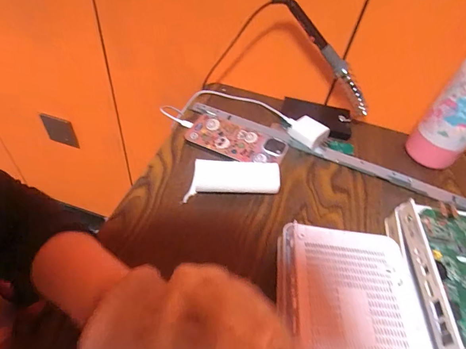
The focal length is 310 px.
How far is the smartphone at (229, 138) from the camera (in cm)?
45.4
